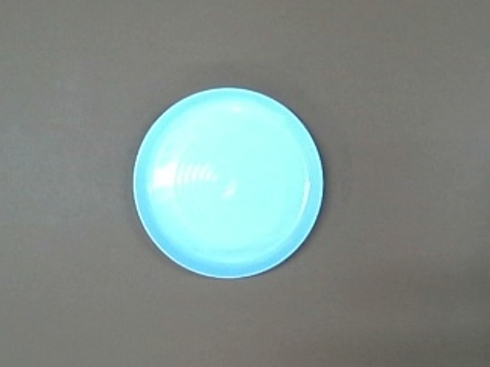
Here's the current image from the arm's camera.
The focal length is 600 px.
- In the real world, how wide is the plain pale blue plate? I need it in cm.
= 18.8
